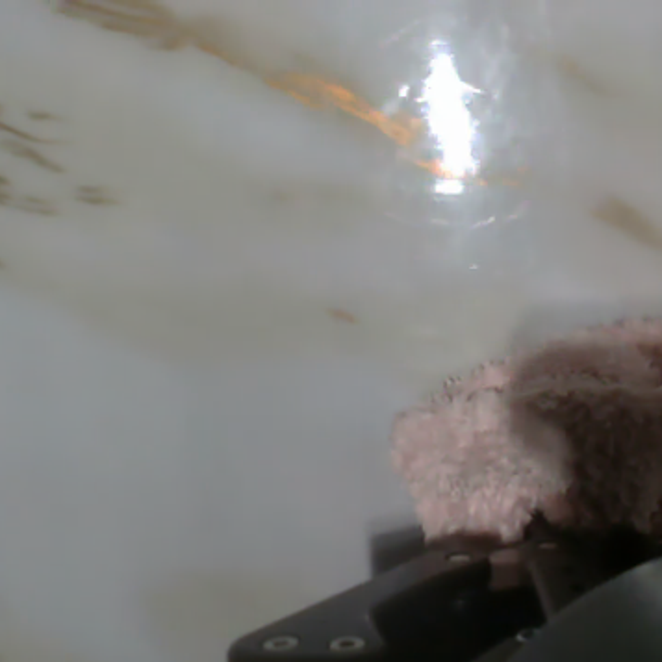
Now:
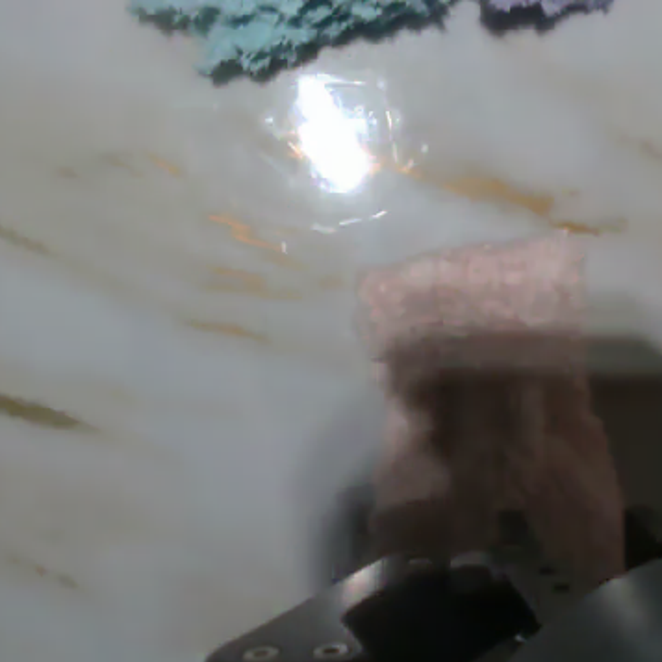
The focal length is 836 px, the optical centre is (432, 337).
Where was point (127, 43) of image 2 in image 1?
out of view
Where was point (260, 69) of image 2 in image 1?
out of view
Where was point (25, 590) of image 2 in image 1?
out of view
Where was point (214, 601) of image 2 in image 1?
out of view
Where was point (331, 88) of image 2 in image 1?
out of view
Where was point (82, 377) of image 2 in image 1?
out of view
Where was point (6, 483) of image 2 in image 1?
out of view
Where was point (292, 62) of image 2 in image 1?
out of view
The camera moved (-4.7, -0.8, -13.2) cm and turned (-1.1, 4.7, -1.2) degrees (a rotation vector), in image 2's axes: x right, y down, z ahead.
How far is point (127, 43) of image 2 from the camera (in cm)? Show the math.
In image 1: out of view, so can't triangulate
Depth by eye ≈ 33.2 cm
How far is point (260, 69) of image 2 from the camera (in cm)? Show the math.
In image 1: out of view, so can't triangulate
Depth by eye ≈ 33.4 cm
